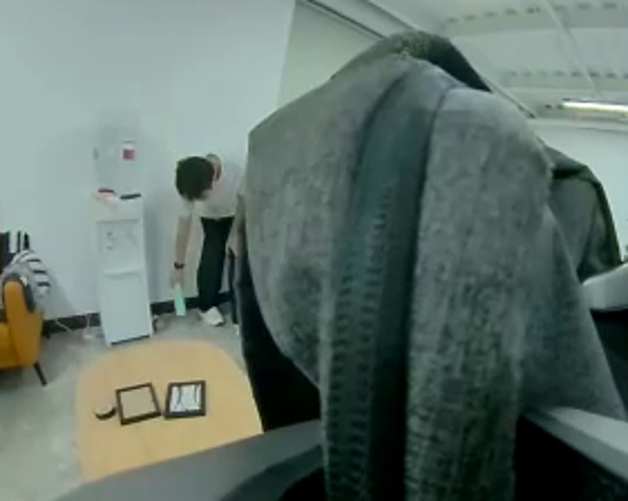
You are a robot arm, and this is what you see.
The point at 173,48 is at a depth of 2.07 metres.
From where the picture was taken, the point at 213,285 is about 2.34 metres away.
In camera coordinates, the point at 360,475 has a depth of 0.07 metres.
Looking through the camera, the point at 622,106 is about 2.87 metres away.
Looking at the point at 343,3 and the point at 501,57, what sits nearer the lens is the point at 343,3.
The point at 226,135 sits 2.40 metres from the camera.
